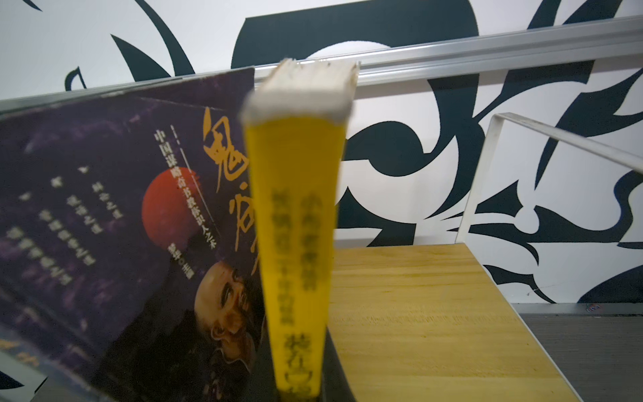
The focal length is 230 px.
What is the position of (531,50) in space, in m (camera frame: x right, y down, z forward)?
(0.230, -0.147, 0.231)

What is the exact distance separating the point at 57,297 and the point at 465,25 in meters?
0.369

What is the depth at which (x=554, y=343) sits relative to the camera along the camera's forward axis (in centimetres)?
37.8

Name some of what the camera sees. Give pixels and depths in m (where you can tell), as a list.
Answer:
- yellow book [295, 226]
- leaning portrait book [139, 226]: 0.098 m

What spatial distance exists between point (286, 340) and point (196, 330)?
0.332 feet

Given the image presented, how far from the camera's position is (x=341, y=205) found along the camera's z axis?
0.378 metres

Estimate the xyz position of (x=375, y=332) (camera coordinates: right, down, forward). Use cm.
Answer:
(6.4, 11.4, 21.1)

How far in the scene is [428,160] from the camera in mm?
331

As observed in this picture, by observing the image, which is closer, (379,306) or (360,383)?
(360,383)

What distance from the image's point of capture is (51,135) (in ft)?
0.240

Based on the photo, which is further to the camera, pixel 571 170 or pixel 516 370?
pixel 571 170

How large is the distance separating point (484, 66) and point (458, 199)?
18.8 cm

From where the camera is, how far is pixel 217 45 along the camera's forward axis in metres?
0.268

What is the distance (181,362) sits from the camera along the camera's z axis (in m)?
0.113

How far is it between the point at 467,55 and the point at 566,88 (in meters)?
0.152

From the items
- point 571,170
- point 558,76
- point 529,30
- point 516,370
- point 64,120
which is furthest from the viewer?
point 571,170

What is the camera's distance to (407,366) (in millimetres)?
188

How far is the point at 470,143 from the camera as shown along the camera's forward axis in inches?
12.44
